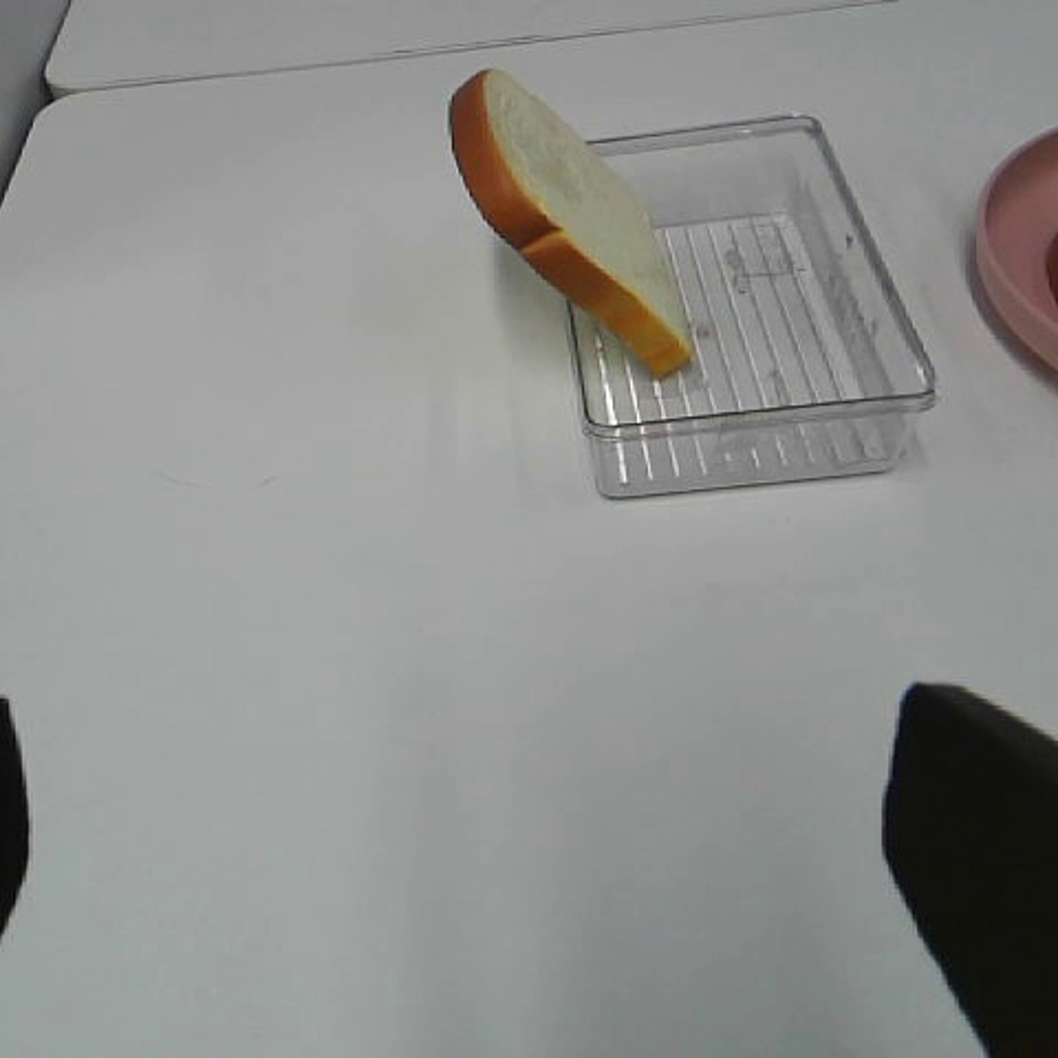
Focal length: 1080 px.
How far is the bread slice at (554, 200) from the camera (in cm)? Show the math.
True size ≈ 14.4 cm
Opposite edges: (452, 99), (691, 337)
Size in pixels = √((691 - 452)² + (337 - 99)²) = 337 px
Distance = focal length × true size / size in pixels = 1080 × 14.4 / 337 = 46.1 cm
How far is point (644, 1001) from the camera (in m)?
0.325
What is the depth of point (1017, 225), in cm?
51.7
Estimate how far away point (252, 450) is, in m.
0.484
